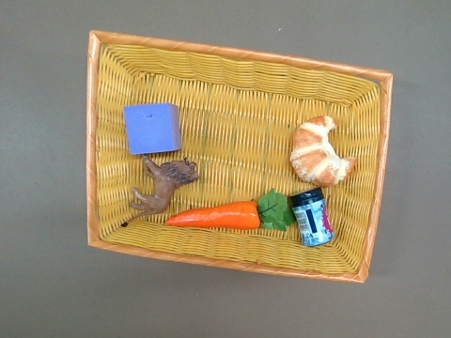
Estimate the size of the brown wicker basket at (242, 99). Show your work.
Actual size ≈ 39.0 cm
Edge pixels: (87, 140), (383, 177)
Size in pixels = √((383 - 87)² + (177 - 140)²) = 298 px
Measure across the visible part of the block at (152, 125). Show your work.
Actual size ≈ 6.1 cm
Edge pixels: (150, 104), (155, 152)
Size in pixels = √((155 - 150)² + (152 - 104)²) = 48 px
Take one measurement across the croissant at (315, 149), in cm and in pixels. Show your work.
Actual size ≈ 9.5 cm
Edge pixels: (301, 124), (336, 183)
Size in pixels = √((336 - 301)² + (183 - 124)²) = 69 px
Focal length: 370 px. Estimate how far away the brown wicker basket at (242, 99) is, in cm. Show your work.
Distance from the camera = focal length · actual size / size in pixels = 370 · 39.0 / 298 = 48.4 cm
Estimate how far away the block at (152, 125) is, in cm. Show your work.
Distance from the camera = focal length · actual size / size in pixels = 370 · 6.1 / 48 = 47.0 cm
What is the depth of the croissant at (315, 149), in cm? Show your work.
Distance from the camera = focal length · actual size / size in pixels = 370 · 9.5 / 69 = 50.9 cm
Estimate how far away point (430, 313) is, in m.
0.577
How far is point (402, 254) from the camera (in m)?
0.563
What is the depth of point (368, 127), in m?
0.498
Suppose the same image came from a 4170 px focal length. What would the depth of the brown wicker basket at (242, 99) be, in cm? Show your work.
Distance from the camera = focal length · actual size / size in pixels = 4170 · 39.0 / 298 = 545.7 cm
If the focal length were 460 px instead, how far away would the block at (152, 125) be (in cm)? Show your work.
Distance from the camera = focal length · actual size / size in pixels = 460 · 6.1 / 48 = 58.5 cm
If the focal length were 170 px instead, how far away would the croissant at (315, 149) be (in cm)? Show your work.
Distance from the camera = focal length · actual size / size in pixels = 170 · 9.5 / 69 = 23.4 cm
